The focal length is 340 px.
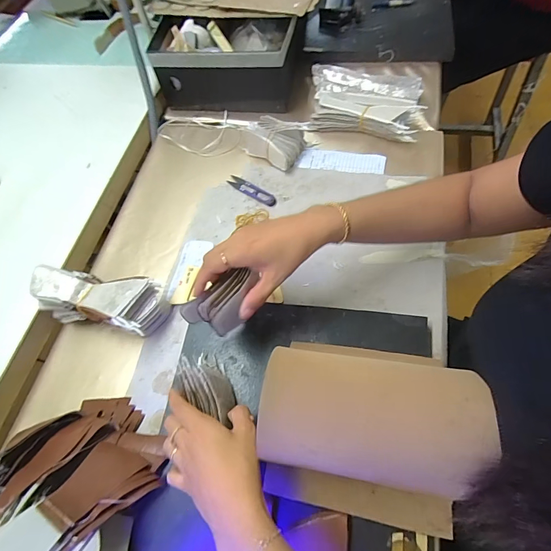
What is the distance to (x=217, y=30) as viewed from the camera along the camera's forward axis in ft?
2.049

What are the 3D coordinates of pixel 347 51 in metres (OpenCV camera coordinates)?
(0.144, -0.446, 0.675)

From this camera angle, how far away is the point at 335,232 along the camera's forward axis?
1.174ft

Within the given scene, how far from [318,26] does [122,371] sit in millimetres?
754

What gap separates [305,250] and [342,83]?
0.452 metres

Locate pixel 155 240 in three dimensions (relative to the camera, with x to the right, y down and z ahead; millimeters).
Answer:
(-199, -57, 558)

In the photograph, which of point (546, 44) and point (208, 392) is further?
point (546, 44)

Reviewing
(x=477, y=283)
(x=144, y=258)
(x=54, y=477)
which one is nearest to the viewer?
(x=54, y=477)

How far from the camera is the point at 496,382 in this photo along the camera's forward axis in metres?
0.260

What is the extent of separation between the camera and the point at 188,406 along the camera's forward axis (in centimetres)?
34.2

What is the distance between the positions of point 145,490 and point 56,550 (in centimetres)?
8.2

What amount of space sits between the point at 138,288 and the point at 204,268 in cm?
14.2

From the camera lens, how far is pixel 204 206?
571 mm

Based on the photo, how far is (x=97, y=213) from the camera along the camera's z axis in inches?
22.70

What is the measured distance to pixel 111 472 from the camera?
0.357 meters

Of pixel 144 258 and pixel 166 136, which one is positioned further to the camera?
pixel 166 136

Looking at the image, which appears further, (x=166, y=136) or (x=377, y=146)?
(x=166, y=136)

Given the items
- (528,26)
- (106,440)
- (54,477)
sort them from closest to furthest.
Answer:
(54,477)
(106,440)
(528,26)

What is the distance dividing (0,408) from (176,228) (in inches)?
13.61

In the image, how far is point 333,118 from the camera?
59.0 cm

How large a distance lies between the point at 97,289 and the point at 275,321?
0.795ft

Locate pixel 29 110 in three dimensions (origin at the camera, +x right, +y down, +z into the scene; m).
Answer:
(-0.515, -0.344, 0.707)

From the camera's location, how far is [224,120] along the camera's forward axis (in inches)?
25.89
